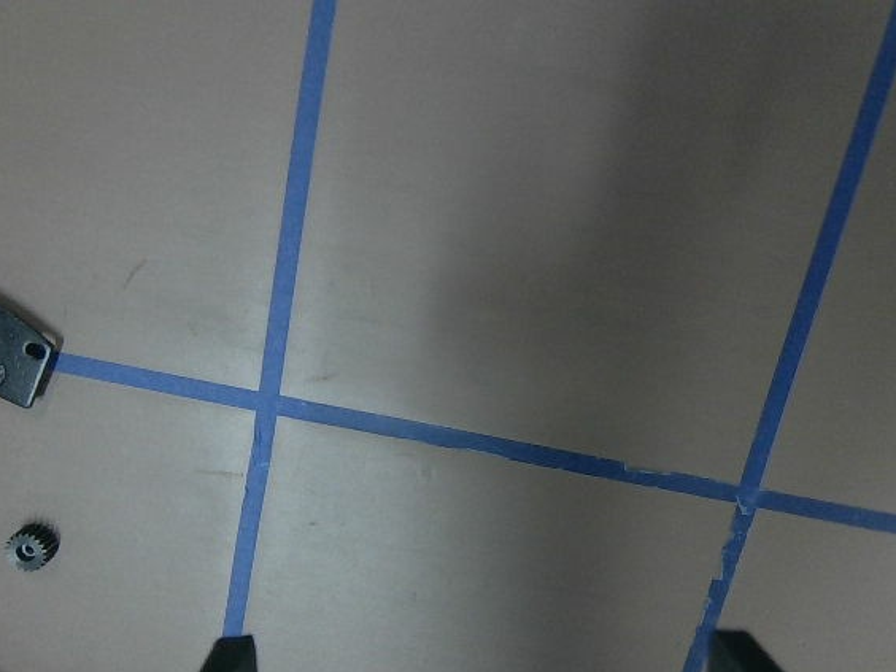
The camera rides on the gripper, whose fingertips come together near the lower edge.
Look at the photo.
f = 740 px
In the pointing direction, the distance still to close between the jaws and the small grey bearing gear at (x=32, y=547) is 20 cm.
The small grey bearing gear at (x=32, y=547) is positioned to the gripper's left.
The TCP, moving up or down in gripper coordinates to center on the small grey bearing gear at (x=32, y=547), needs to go 5 cm down.
